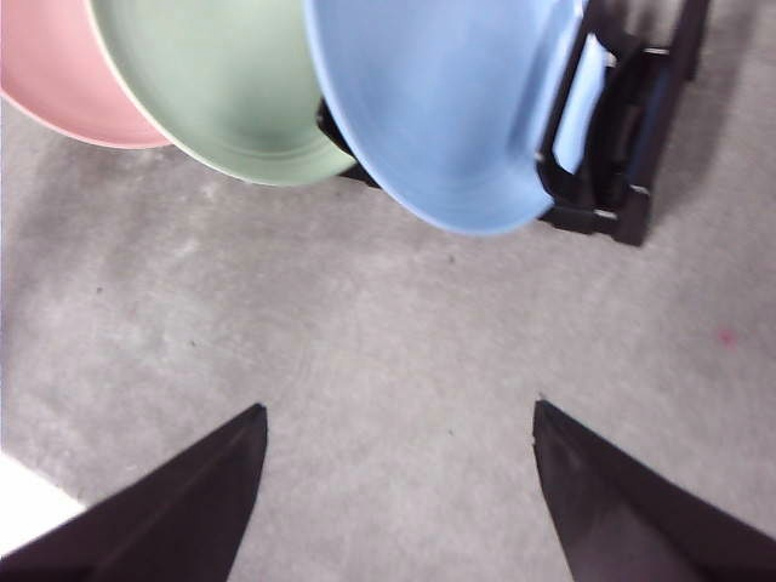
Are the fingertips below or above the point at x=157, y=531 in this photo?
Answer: above
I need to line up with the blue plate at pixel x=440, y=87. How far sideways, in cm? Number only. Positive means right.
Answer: +2.2
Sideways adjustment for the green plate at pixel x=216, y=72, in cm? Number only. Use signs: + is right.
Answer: -11.0
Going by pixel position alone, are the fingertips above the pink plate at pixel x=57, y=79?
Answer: no
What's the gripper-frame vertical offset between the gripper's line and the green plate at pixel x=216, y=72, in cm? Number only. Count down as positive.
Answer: -7.4
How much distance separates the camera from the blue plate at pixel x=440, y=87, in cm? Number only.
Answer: 28.8
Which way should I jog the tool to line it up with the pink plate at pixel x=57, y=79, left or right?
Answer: left
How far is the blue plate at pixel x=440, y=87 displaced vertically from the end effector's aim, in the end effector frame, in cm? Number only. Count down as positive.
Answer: -6.7
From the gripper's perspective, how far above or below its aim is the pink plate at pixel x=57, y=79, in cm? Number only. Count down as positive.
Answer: -7.0
